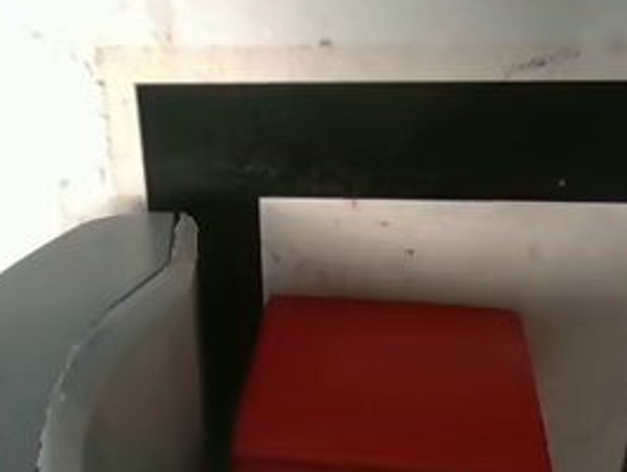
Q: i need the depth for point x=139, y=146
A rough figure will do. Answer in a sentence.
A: The distance from the camera to point x=139, y=146 is 142 mm.
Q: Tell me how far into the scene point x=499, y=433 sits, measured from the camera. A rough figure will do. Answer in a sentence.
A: Seen from the camera, point x=499, y=433 lies at a depth of 122 mm.
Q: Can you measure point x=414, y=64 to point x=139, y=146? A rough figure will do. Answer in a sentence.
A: The distance from point x=414, y=64 to point x=139, y=146 is 43 mm.
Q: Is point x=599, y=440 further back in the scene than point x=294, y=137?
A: yes
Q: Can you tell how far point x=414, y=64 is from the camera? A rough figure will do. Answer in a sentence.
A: The distance between the lens and point x=414, y=64 is 134 mm.
